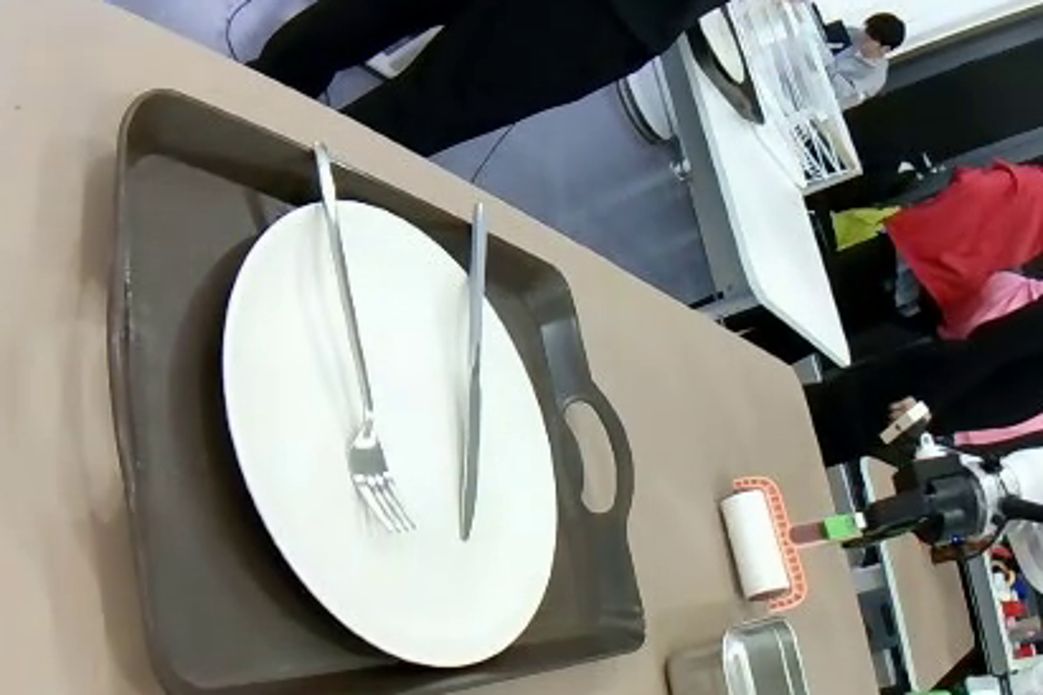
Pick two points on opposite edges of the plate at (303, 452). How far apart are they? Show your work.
Real size ≈ 25.1 cm
Opposite edges: (282, 220), (498, 653)
Apparent size = √((498 - 282)² + (653 - 220)²) = 484 px
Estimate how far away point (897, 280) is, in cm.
282.1
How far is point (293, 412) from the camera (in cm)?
41.3
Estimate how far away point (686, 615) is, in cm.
76.0
